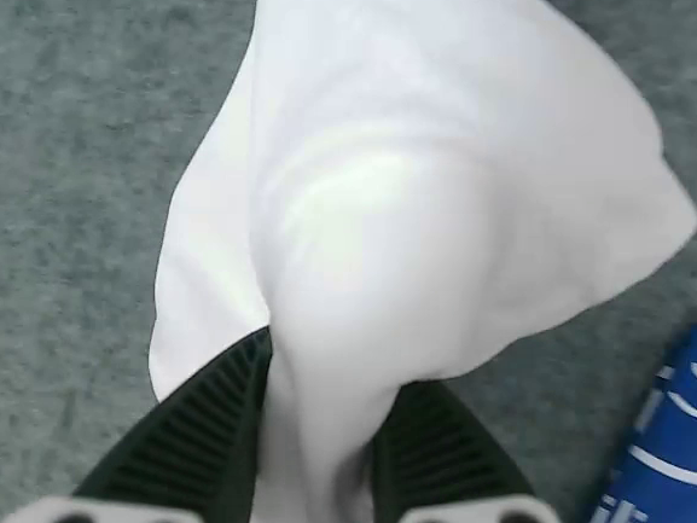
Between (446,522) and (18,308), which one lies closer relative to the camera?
(446,522)

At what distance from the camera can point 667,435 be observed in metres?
0.203

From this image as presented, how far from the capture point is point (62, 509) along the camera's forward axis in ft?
0.241

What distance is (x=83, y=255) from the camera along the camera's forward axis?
0.759 ft

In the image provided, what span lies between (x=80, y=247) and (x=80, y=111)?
0.058 metres

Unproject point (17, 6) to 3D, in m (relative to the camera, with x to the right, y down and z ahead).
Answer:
(-0.144, -0.111, 0.236)

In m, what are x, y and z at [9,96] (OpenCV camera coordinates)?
(-0.147, -0.072, 0.237)

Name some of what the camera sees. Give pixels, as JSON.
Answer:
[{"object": "white shirt", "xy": [440, 193]}]

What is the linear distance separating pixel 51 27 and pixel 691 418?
302 millimetres

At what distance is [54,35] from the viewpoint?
0.769 ft

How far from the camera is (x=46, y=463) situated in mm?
229

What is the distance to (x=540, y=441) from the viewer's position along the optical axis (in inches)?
8.55

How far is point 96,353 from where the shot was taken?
0.229 meters

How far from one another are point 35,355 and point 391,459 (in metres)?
0.197

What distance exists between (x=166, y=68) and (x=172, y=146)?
0.111ft

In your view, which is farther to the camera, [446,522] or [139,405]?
[139,405]

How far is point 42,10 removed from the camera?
235 mm
